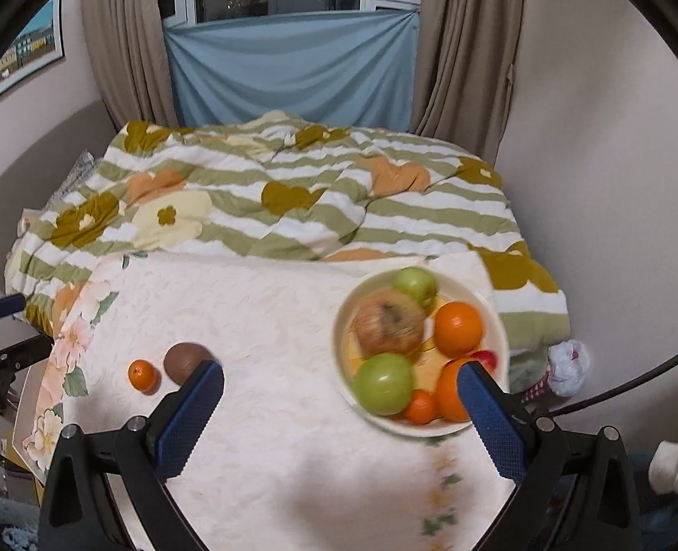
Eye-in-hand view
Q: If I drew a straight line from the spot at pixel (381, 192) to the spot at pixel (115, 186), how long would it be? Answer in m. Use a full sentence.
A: The estimated distance from the spot at pixel (115, 186) to the spot at pixel (381, 192) is 0.954 metres.
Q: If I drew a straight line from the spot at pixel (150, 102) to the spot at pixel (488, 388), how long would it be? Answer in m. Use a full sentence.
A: The estimated distance from the spot at pixel (488, 388) to the spot at pixel (150, 102) is 1.737 metres.
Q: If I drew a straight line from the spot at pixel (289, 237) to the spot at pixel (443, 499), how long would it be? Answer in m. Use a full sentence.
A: The estimated distance from the spot at pixel (443, 499) to the spot at pixel (289, 237) is 0.544 metres.
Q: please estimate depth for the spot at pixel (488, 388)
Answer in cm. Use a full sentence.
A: Looking through the camera, the spot at pixel (488, 388) is about 8.3 centimetres away.
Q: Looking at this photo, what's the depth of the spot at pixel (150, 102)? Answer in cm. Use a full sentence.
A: The spot at pixel (150, 102) is at a depth of 103.6 centimetres.
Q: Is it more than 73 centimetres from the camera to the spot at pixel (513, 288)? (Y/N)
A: N
